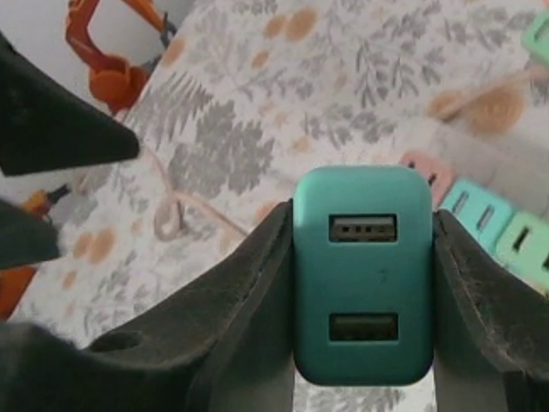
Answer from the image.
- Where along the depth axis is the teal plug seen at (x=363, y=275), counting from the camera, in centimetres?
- 11cm.
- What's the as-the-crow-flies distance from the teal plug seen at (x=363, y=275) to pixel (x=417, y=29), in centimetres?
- 44cm.
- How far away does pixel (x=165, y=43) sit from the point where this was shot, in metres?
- 0.89m.
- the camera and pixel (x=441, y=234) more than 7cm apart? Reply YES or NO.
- YES.
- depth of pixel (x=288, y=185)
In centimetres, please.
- 55cm.
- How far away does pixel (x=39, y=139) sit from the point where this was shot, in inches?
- 14in.
